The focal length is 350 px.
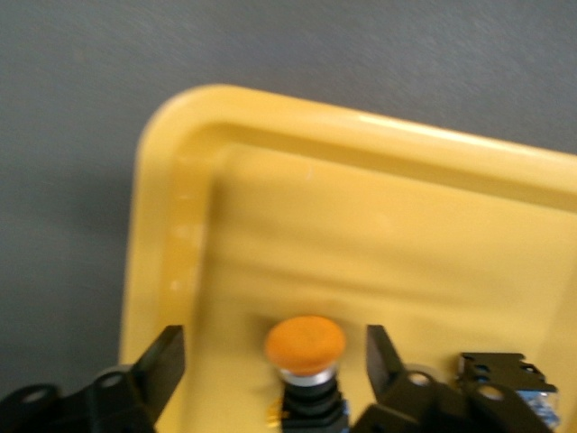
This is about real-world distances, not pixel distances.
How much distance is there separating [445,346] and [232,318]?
0.385 ft

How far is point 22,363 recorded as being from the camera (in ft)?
0.696

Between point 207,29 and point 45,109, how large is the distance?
94 mm

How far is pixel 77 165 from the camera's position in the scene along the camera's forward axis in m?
0.183

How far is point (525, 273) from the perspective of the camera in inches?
6.95

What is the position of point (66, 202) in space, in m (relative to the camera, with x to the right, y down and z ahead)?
(-0.122, -0.008, 0.188)

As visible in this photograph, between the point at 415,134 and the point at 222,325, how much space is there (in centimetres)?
13.9

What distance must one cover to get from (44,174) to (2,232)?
1.75 inches

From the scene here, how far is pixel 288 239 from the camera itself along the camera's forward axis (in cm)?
18.1

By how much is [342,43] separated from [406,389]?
0.145m

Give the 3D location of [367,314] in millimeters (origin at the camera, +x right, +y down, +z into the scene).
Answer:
(41, 52, 187)

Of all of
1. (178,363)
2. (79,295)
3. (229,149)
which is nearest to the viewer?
(178,363)

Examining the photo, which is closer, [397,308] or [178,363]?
[178,363]

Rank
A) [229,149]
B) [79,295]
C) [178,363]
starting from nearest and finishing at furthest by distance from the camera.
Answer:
1. [178,363]
2. [229,149]
3. [79,295]

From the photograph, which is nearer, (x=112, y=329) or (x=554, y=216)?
(x=554, y=216)

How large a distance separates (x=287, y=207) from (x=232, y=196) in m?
0.028

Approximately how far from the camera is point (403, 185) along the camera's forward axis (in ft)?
0.562

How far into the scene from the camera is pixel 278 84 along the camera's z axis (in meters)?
0.167

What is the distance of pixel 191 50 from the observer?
0.546ft

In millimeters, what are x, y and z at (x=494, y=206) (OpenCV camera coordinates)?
(100, -6, 171)

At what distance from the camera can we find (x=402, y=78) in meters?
0.163

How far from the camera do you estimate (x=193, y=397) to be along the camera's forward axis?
8.05 inches
